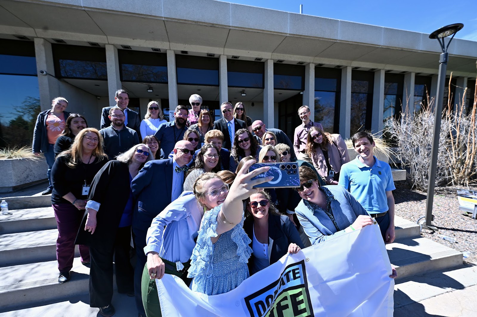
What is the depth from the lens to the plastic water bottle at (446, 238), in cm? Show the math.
Edges: (438, 234), (456, 242)
True size across the view ≈ 42.0 cm
Apparent size = √((456 − 438)² + (242 − 234)²) = 20 px
Focal length ≈ 200 px
Depth = focal length × true size / apparent size = 200 × 42.0 / 20 = 420.0 cm
